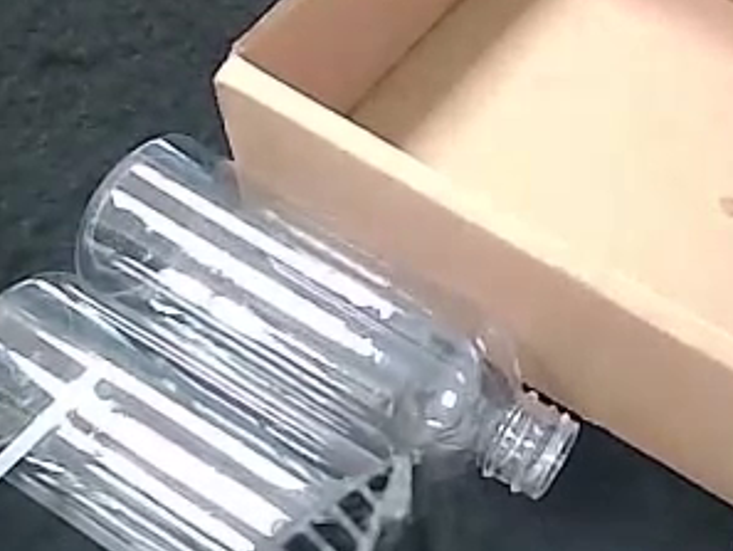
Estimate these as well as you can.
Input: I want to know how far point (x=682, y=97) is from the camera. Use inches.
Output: 12
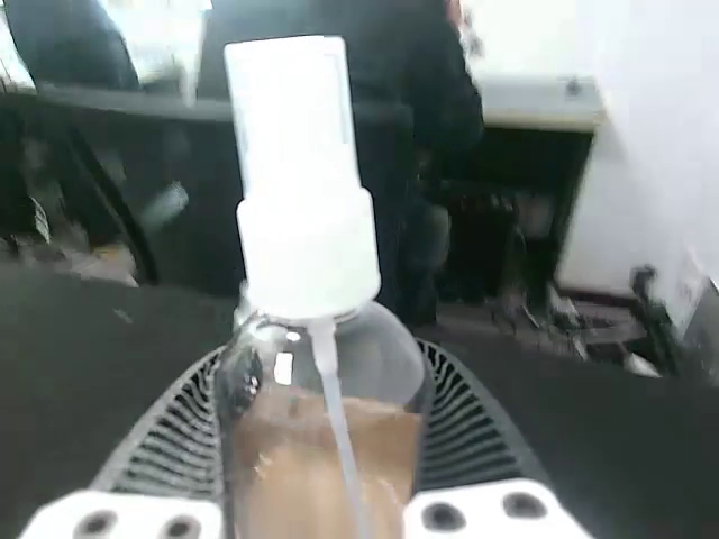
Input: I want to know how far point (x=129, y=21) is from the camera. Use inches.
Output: 69
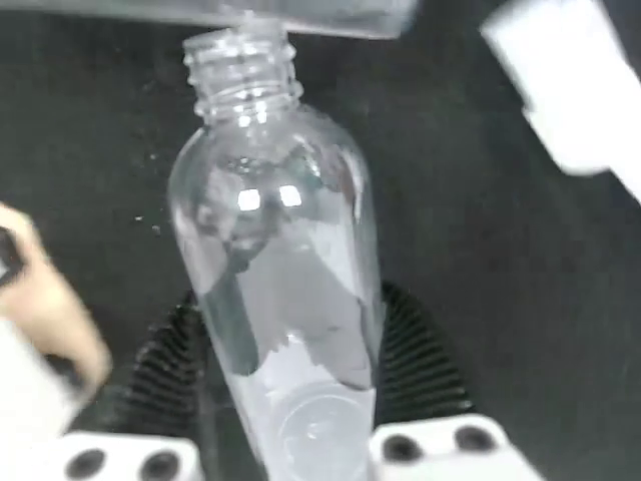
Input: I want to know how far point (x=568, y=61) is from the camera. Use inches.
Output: 5
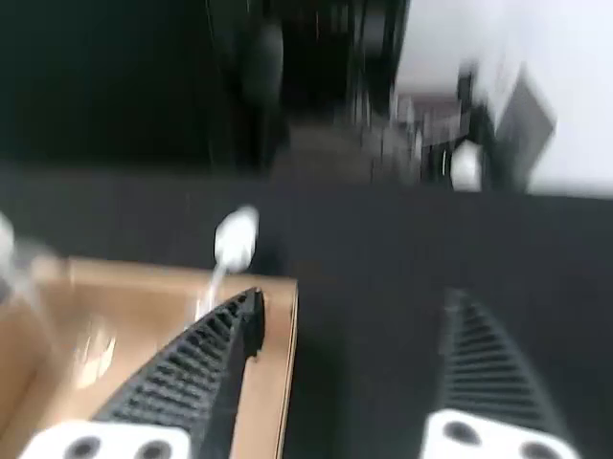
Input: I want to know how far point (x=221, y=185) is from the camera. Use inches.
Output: 14
